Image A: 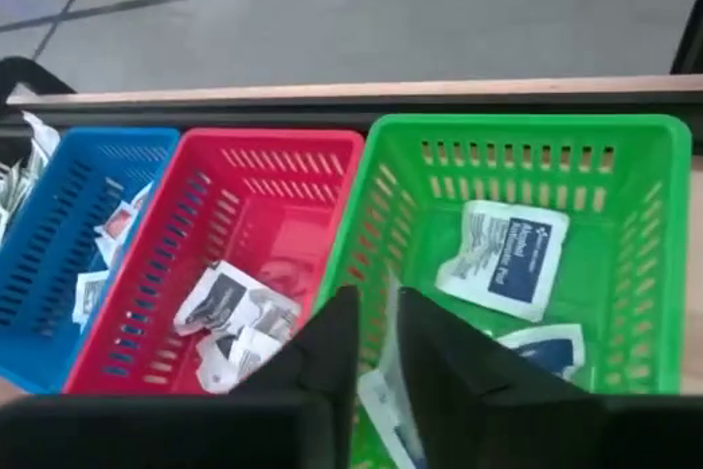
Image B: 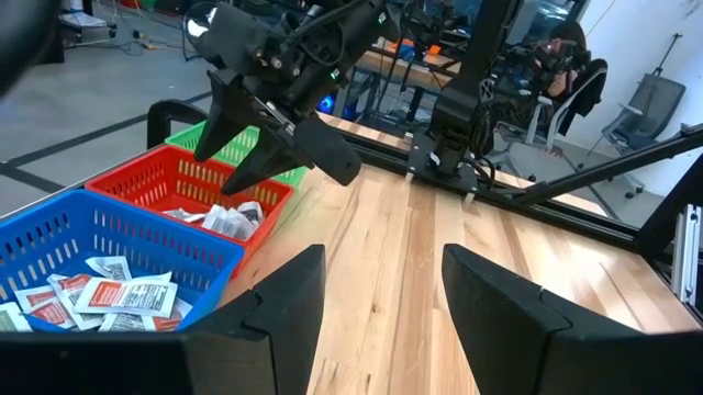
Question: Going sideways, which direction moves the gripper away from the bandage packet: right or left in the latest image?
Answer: right

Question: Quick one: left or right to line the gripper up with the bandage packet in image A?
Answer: right

